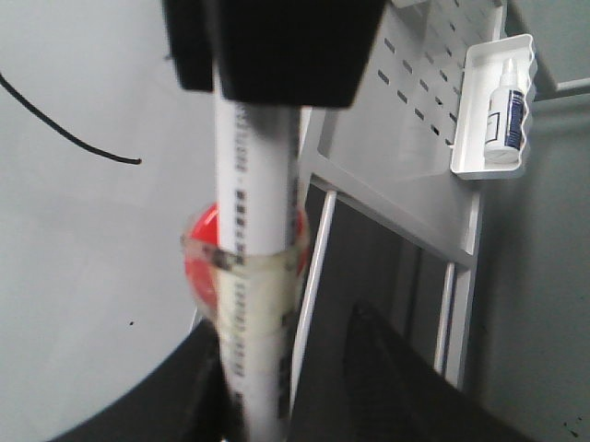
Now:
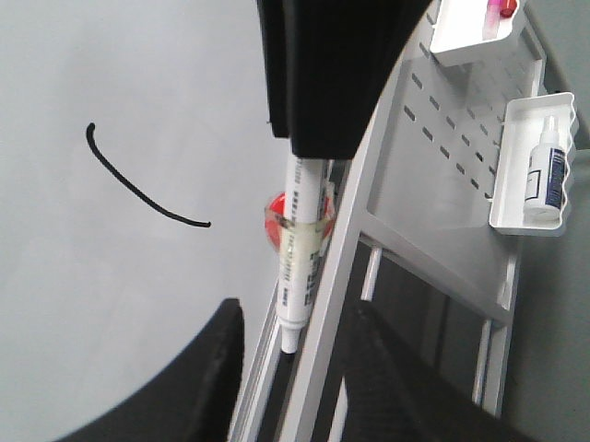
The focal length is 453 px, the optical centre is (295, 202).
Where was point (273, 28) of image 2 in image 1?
moved
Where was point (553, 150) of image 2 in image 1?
[512, 92]
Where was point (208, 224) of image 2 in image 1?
[138, 160]
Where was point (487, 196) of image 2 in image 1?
[448, 143]
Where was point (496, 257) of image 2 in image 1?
[459, 204]
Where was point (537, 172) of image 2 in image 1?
[497, 115]
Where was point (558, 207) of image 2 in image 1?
[517, 148]
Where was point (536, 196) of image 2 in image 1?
[495, 138]
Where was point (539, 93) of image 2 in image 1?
[500, 38]
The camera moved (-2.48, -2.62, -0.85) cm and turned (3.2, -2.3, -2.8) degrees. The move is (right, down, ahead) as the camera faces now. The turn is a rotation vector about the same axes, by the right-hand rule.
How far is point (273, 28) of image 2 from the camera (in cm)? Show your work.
Match in image 1: it moved, so can't triangulate
Estimated depth ≈ 13.9 cm
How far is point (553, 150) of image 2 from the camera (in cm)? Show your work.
Match in image 1: (512, 92)
Lens distortion: small
Corrected for the turn = (512, 92) rotated by (-3.2, 2.3, 2.8) degrees = (537, 128)
Parallax in y = 128 - 150 = -22 px
Pixels from centre = 128 - 202 = -74 px
Depth = (focal length * move down - pixels from centre * move ahead) / parallax = (453 * (-2.62) - (-74) * (-0.85)) / (-22) = (-1186.86 - 62.9) / (-22) = -1249.76 / (-22) = 56.8 cm
